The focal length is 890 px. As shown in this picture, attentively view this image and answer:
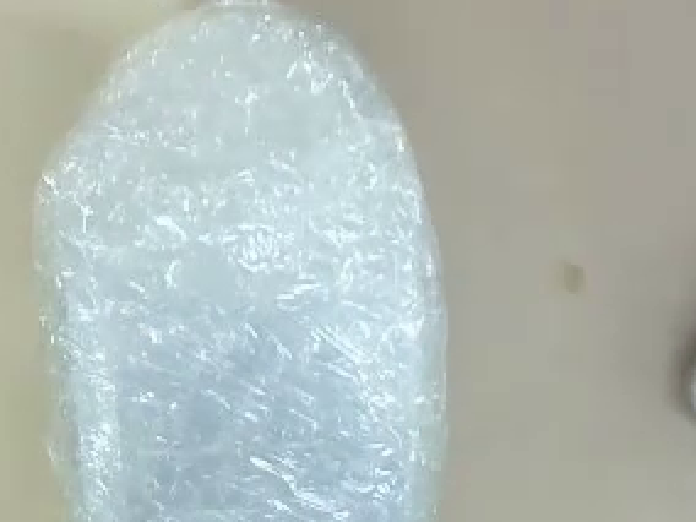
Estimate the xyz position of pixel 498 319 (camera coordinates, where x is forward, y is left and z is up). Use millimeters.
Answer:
(436, -75, -28)

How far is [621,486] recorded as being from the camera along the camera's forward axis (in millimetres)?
465

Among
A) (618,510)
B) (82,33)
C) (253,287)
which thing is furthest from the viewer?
(618,510)

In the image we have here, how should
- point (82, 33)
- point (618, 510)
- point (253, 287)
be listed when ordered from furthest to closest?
point (618, 510) > point (82, 33) > point (253, 287)

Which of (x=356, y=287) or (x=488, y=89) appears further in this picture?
(x=488, y=89)

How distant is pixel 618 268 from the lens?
44.7 centimetres

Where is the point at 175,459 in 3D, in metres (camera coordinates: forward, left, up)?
(0.113, 0.023, -0.026)

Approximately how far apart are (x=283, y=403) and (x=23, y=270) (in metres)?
0.190

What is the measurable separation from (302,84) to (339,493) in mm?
54

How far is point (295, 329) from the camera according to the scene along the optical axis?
0.112 metres

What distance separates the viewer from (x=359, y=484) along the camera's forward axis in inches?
4.61

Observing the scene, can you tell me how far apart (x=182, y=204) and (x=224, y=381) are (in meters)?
0.023

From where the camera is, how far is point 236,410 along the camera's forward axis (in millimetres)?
113

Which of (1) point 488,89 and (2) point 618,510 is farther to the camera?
(2) point 618,510

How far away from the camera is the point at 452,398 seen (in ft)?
1.430

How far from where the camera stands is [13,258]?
0.901 ft

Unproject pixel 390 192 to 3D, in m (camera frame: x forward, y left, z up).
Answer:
(0.114, -0.006, 0.009)

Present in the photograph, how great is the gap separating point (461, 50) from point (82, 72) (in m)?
0.203

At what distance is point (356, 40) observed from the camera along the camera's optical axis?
40.4 cm

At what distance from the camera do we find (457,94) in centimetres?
41.7

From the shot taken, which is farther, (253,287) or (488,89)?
(488,89)

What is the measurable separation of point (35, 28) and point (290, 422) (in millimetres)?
204

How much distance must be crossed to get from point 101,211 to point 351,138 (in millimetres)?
33
